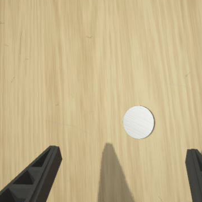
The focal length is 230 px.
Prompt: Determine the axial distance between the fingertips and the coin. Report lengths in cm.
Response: ~3.6 cm

